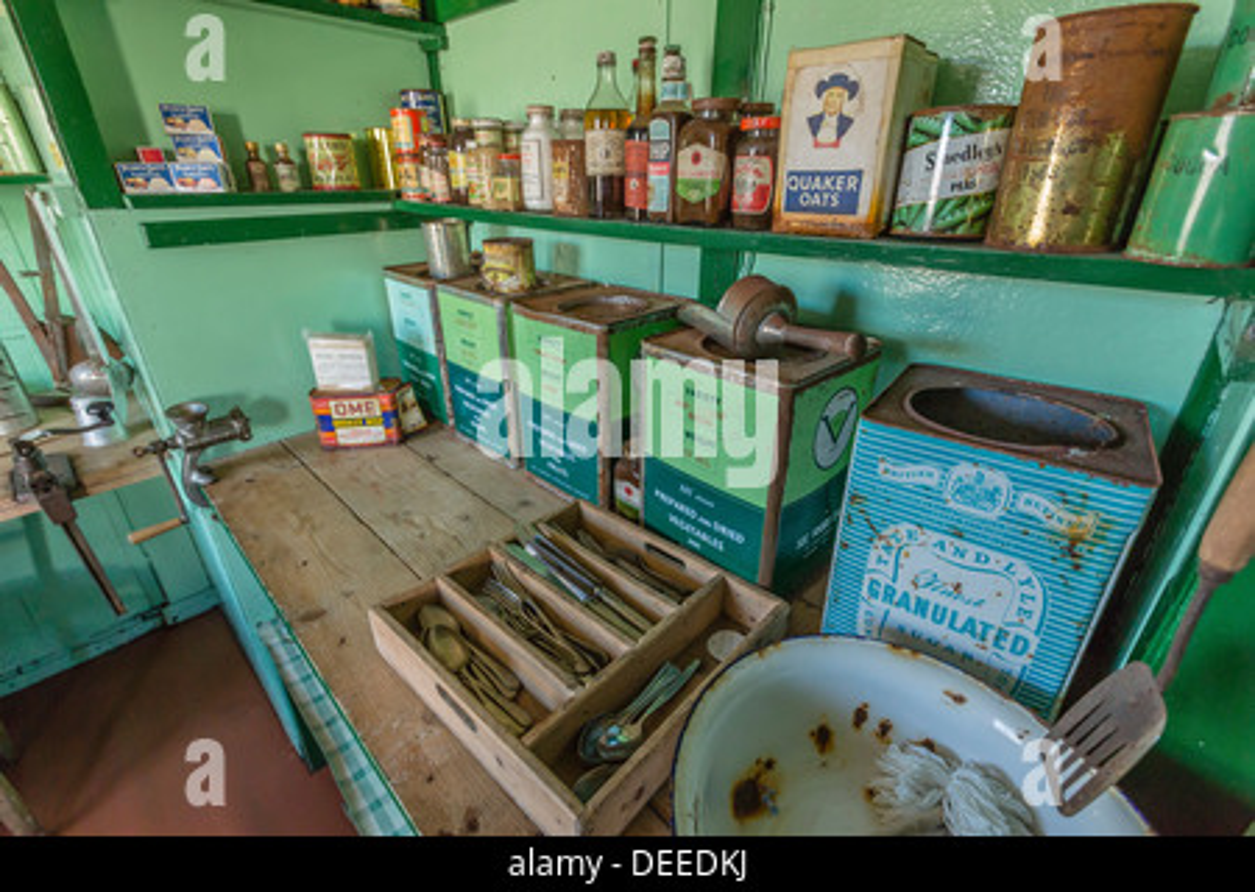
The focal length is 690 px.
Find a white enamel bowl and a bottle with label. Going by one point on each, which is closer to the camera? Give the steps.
White enamel bowl: pixel (840, 731), depth ≈ 65.3 cm
Bottle with label: pixel (640, 135), depth ≈ 83.9 cm
Comparison: 65.3 < 83.9
Closer to the camera: white enamel bowl
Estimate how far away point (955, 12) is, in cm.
70.5
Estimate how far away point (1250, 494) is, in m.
0.482
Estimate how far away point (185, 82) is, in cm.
109.9
